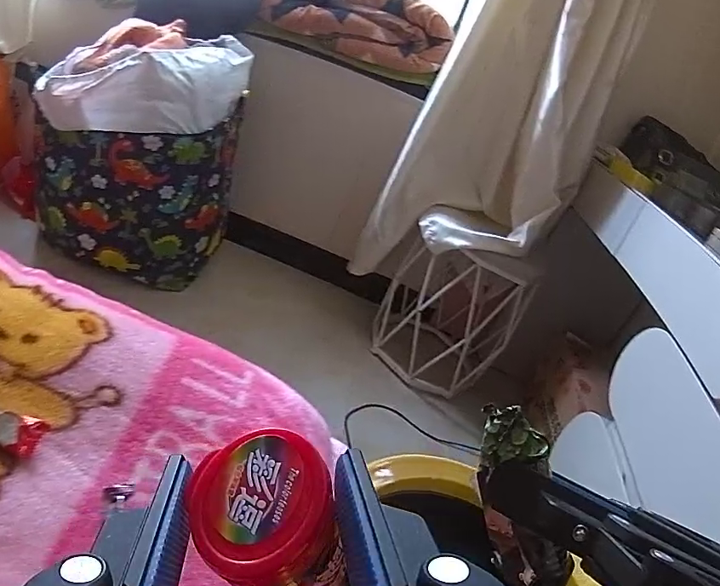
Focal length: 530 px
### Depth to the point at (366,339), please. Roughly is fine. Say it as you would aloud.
One hundred forty-nine centimetres

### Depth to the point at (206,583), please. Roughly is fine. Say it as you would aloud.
Twenty-six centimetres

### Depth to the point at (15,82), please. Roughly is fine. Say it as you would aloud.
One hundred thirty centimetres

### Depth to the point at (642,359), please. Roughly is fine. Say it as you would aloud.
Seventy-nine centimetres

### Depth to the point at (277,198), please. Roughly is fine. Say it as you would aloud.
One hundred fifty-four centimetres

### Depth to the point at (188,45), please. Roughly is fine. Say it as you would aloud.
One hundred eleven centimetres

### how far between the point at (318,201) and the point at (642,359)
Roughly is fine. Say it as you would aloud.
One hundred three centimetres

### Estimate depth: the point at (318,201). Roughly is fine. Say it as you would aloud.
One hundred fifty-four centimetres

